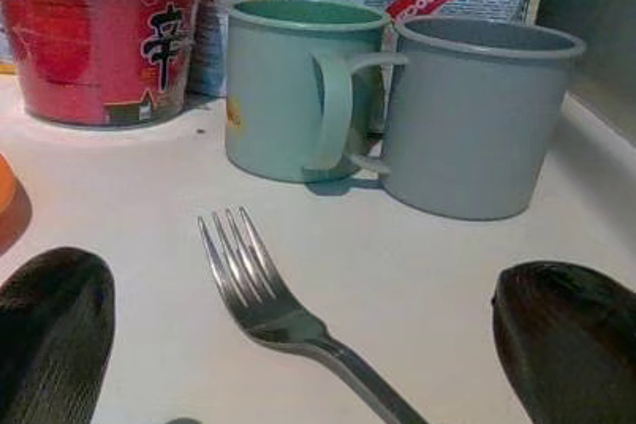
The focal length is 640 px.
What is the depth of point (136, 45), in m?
0.371
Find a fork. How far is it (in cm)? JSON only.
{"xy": [293, 323], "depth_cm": 22.4}
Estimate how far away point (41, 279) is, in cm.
8.6
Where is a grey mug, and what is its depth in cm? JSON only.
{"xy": [470, 114], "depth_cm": 28.7}
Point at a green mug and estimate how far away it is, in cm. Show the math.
Pixel: (288, 87)
Opposite edges: (226, 88), (381, 91)
Apparent span = √((381 − 226)² + (91 − 88)²) = 155 px
True span ≈ 8.2 cm
Distance from the camera = focal length × true span ÷ apparent span = 640 × 8.2 ÷ 155 = 33.9 cm
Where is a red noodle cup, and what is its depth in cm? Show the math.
Pixel: (98, 38)
Opposite edges: (10, 41), (190, 45)
Apparent span = √((190 − 10)² + (45 − 41)²) = 180 px
True span ≈ 10.7 cm
Distance from the camera = focal length × true span ÷ apparent span = 640 × 10.7 ÷ 180 = 38.0 cm
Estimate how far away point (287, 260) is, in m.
0.267
